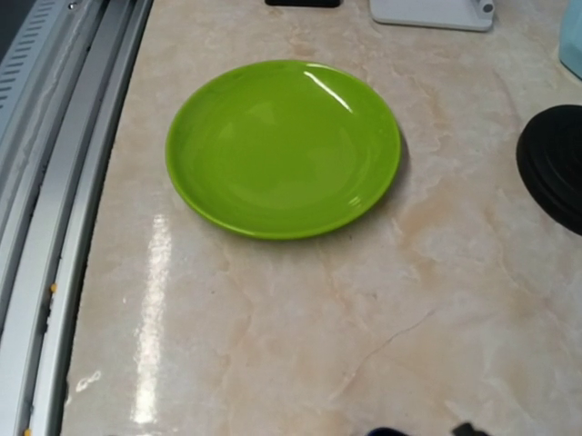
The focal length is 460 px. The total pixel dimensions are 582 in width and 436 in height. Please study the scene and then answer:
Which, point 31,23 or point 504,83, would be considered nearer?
point 504,83

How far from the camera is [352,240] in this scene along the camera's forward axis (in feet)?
0.90

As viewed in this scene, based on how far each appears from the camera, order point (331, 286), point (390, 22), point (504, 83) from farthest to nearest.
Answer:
point (390, 22)
point (504, 83)
point (331, 286)

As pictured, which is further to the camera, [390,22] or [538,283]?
[390,22]

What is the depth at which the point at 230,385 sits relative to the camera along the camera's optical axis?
230 millimetres

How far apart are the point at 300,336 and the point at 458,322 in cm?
8.8

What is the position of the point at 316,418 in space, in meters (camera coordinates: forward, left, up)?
(0.221, -0.015, -0.100)

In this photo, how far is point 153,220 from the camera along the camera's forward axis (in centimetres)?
28.5

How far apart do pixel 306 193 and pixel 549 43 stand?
28.4 cm

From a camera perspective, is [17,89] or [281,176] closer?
[281,176]

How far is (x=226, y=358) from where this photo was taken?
0.782ft

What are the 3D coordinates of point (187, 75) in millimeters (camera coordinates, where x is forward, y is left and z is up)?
(355, 78, 113)

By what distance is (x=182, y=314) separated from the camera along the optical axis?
9.90 inches

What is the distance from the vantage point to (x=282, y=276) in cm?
26.3

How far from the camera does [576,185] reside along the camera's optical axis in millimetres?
271

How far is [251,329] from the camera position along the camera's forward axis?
0.25 metres

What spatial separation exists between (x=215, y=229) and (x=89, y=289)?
0.08m

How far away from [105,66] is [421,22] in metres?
0.27

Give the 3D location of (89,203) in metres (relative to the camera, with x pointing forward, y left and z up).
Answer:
(0.292, 0.130, 0.010)

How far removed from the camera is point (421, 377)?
23.0cm

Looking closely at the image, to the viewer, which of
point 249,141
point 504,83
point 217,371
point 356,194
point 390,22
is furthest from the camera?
point 390,22

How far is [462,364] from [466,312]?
0.100 ft

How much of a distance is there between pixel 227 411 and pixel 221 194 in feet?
0.42
